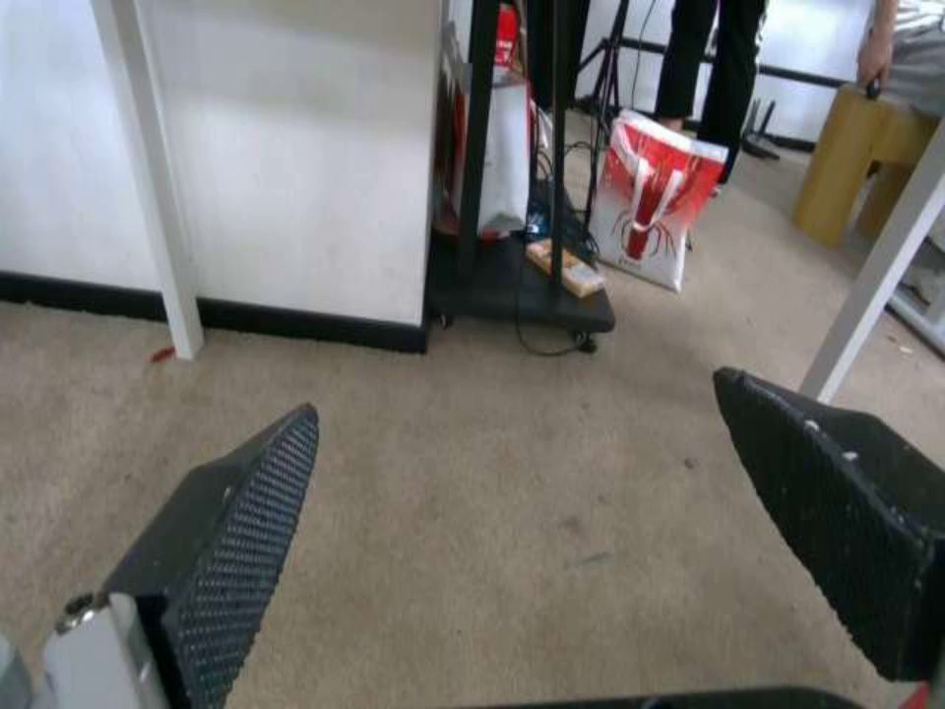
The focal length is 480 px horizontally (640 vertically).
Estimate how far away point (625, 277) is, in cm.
133.0
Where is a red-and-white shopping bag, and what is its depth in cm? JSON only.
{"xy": [661, 173], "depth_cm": 121.3}
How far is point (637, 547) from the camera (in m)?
0.717
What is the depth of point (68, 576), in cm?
57.1
